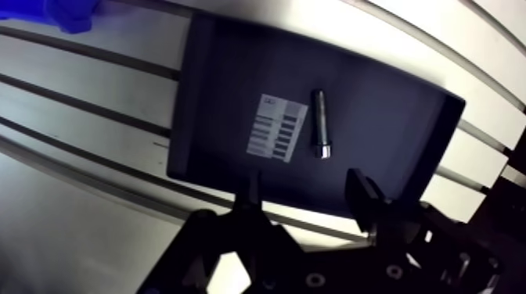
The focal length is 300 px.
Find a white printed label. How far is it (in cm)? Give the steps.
Location: (275, 127)
Edge pixels: (254, 123), (299, 135)
Apparent size = √((299 - 254)² + (135 - 123)²) = 47 px
Physical size ≈ 3.6 cm
Distance from the camera = focal length · physical size / apparent size = 300 · 3.6 / 47 = 23.0 cm
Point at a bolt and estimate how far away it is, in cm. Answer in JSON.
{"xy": [320, 123], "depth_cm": 21.7}
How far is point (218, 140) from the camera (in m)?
0.24
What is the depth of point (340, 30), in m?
0.20
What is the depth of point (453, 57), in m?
0.21
